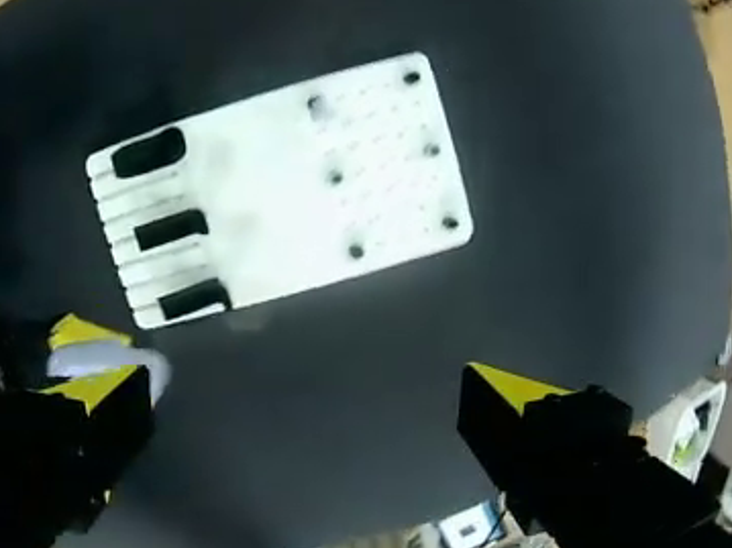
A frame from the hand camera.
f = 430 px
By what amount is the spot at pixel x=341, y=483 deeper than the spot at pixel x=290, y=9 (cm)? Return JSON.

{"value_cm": 12.0}

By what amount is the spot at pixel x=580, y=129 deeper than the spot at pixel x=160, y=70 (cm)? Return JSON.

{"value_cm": 5.6}

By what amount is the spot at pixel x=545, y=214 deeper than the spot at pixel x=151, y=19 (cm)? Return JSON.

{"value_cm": 8.5}

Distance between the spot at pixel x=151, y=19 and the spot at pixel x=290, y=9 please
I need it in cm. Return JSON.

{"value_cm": 11.9}

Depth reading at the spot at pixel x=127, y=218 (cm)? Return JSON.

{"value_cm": 31.4}

